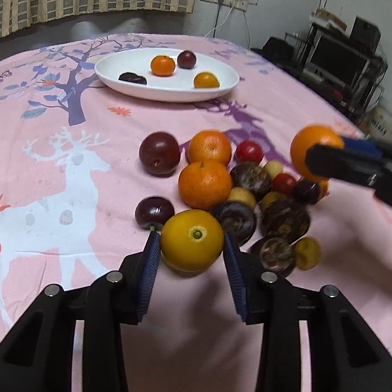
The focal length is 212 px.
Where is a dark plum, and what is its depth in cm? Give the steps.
Pixel: (154, 211)
Edges: (139, 226), (165, 198)
Span in the image = √((165 − 139)² + (226 − 198)²) = 38 px
True span ≈ 2.8 cm
Depth = focal length × true span ÷ span in the image = 212 × 2.8 ÷ 38 = 15.6 cm
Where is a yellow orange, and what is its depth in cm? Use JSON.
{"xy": [192, 239], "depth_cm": 10.4}
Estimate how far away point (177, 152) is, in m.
0.188
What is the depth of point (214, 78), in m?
0.297
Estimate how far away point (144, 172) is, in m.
0.196
